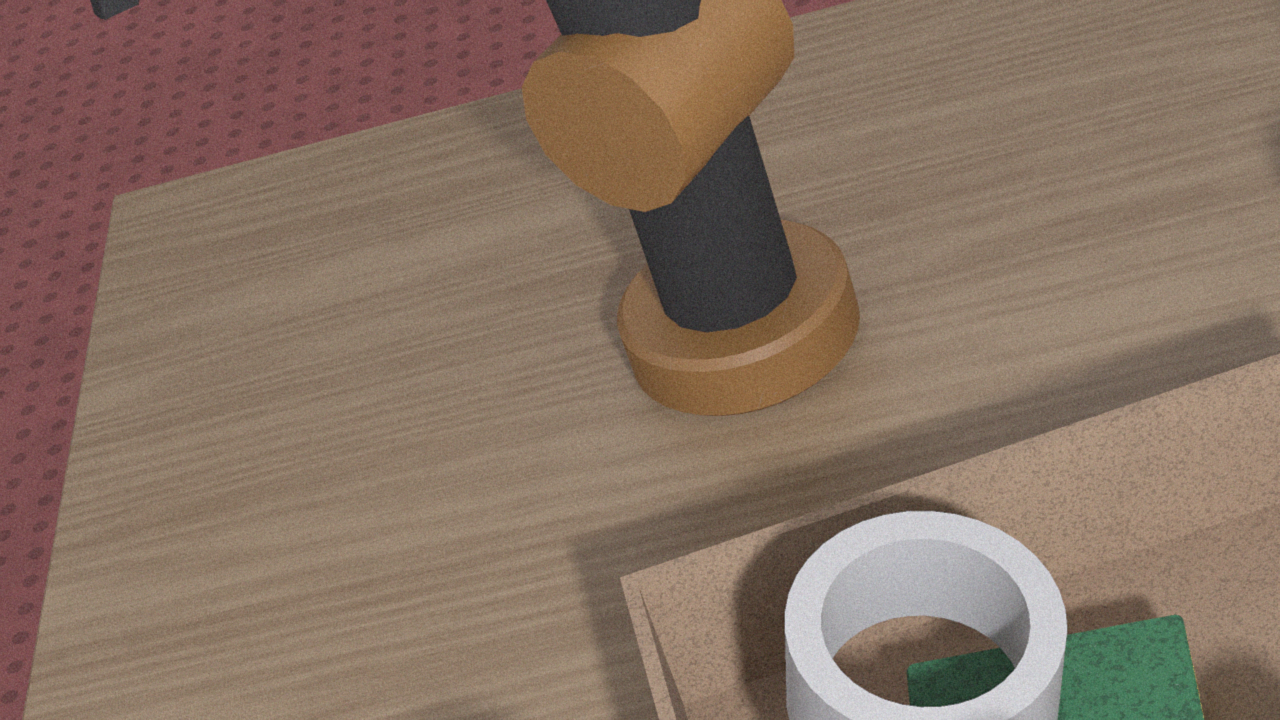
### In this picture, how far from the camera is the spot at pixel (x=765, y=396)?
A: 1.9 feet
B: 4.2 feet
B: 4.2 feet

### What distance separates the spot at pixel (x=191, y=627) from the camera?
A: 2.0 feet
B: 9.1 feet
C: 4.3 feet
C: 4.3 feet

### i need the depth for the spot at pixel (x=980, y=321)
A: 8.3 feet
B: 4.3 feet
B: 4.3 feet

